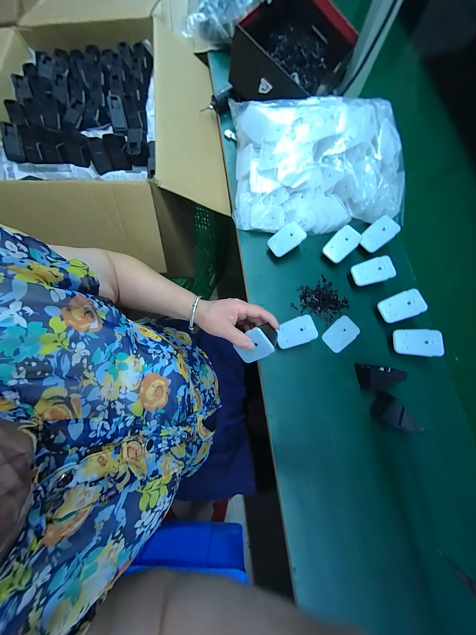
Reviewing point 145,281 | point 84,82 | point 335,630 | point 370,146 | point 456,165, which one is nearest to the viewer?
point 335,630

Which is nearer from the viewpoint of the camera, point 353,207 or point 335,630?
point 335,630

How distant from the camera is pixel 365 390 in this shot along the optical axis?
0.355m

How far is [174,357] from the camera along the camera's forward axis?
289 millimetres

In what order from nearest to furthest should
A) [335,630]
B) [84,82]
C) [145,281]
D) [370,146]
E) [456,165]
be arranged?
[335,630] < [145,281] < [370,146] < [84,82] < [456,165]

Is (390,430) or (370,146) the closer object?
(390,430)

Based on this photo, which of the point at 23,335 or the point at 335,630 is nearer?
the point at 23,335

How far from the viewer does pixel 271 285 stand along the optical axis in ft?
1.361

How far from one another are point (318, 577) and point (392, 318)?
404 mm

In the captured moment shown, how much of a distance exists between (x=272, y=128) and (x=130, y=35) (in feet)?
1.655

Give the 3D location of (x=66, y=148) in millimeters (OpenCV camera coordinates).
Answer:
(-386, -379, 453)

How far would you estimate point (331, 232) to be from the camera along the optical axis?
432 millimetres

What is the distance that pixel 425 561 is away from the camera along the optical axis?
0.985ft

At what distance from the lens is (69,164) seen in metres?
0.458

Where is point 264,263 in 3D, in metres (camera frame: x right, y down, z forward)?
(0.056, -0.115, 0.427)

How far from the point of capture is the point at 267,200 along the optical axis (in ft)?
1.315

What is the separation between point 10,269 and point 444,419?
0.613m

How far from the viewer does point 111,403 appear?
201 millimetres

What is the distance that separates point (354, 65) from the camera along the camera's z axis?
451 mm

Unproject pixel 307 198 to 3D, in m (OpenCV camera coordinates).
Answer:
(0.145, -0.248, 0.419)

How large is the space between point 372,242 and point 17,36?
996 mm

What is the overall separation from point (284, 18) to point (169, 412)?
0.863 metres

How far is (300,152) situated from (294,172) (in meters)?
0.036
